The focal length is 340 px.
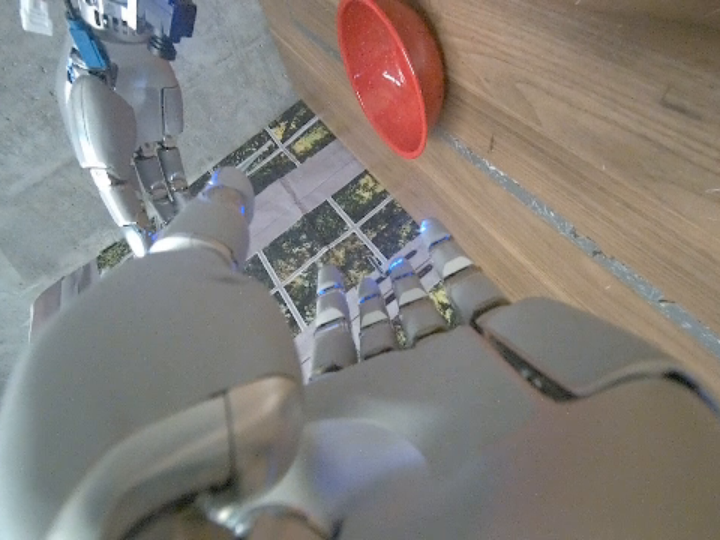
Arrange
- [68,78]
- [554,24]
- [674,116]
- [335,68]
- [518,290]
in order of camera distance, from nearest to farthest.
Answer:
[674,116] < [554,24] < [68,78] < [518,290] < [335,68]

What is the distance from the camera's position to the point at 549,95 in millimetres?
254

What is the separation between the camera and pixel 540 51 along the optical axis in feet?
0.79

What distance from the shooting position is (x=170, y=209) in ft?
1.16

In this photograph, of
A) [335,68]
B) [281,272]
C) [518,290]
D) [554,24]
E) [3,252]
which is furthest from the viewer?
[3,252]

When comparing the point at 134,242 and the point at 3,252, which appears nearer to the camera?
the point at 134,242

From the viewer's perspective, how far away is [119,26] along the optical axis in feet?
0.80

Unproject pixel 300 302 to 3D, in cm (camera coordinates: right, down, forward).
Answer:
(-11.8, 6.0, 67.1)

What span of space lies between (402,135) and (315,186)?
1.423 feet

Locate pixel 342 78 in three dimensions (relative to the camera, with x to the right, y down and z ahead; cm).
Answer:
(-3.1, -31.4, 61.0)

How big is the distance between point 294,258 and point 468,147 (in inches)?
17.62

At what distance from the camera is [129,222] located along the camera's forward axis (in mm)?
267

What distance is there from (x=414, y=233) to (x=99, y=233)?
0.87 m

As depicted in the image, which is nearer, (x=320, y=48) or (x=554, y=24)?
(x=554, y=24)

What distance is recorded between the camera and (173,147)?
0.34m

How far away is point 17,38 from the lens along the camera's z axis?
0.65 m

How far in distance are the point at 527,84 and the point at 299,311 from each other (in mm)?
513

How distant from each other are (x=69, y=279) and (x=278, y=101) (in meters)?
0.73

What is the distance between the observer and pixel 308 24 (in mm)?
613

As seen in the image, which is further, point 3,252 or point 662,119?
point 3,252

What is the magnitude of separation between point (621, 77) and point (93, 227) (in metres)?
1.14

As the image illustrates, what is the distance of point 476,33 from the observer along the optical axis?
0.28 m

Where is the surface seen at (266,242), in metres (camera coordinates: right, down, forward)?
(-0.214, -0.058, 0.776)
